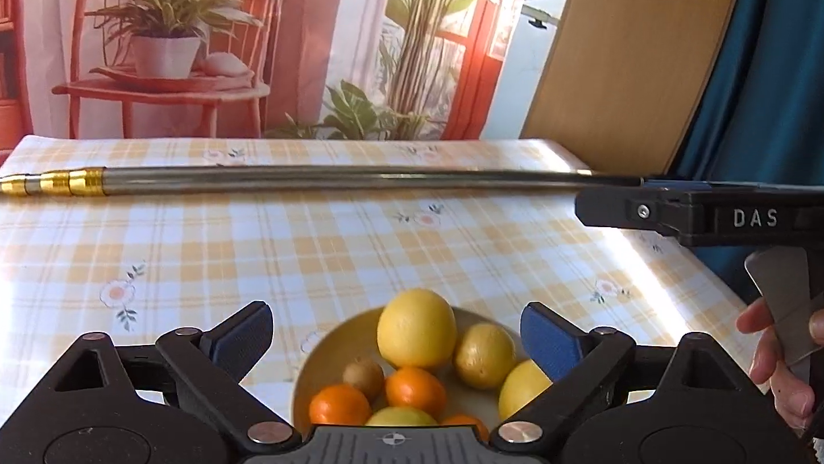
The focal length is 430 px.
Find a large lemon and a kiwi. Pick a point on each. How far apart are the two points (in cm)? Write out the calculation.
Large lemon: pixel (415, 328), depth ≈ 26.4 cm
Kiwi: pixel (364, 378), depth ≈ 25.2 cm
Offset across the image ≈ 4.4 cm
Depth offset = 26.4 − 25.2 = 1.2 cm
Distance = √(offset across the image² + depth offset²) = √(4.4² + 1.2²) = 4.6 cm
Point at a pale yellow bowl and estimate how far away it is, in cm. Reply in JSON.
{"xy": [326, 348], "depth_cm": 26.8}
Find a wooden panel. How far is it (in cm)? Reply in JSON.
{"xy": [647, 9], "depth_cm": 62.3}
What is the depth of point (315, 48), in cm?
78.3
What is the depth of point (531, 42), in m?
1.128
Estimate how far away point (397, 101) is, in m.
0.891
